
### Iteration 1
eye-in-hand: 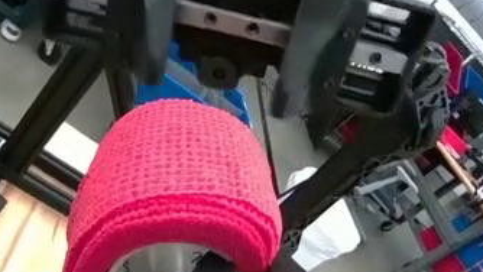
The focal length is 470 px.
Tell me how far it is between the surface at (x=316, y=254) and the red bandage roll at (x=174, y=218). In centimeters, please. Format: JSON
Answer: {"answer_cm": 208.6}
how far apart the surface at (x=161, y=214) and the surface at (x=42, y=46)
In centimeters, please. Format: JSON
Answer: {"answer_cm": 252.0}
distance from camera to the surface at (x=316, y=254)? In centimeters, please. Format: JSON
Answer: {"answer_cm": 208.1}
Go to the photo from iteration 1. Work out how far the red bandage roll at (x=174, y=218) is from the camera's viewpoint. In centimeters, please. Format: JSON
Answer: {"answer_cm": 8.9}
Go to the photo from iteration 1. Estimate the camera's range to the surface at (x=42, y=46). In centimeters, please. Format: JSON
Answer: {"answer_cm": 235.7}

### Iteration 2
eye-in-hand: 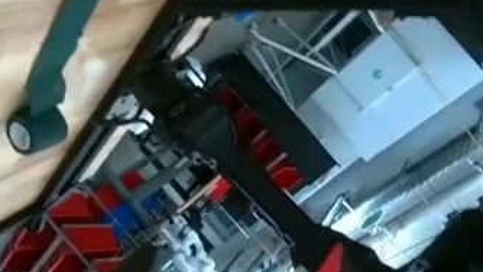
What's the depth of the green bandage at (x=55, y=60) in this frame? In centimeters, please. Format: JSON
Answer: {"answer_cm": 46.8}
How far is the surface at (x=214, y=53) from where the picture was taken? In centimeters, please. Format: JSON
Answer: {"answer_cm": 450.4}
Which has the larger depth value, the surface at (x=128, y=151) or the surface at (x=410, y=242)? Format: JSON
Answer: {"answer": "surface at (x=410, y=242)"}
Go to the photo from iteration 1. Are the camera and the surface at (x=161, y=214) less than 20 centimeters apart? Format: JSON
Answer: {"answer": true}
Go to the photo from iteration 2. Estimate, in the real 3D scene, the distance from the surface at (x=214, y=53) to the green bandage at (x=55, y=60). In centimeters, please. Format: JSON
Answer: {"answer_cm": 409.6}
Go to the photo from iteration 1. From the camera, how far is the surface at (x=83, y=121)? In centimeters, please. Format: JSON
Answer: {"answer_cm": 220.8}
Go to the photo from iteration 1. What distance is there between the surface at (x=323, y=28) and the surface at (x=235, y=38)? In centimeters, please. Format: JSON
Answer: {"answer_cm": 5.2}
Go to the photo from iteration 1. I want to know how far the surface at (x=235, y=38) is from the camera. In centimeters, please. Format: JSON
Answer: {"answer_cm": 22.6}
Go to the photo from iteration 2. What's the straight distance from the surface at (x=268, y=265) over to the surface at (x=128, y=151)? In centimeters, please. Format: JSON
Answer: {"answer_cm": 225.9}
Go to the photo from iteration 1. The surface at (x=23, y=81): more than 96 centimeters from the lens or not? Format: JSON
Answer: {"answer": true}
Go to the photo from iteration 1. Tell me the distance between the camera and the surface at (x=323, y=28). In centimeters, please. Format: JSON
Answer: {"answer_cm": 18.8}
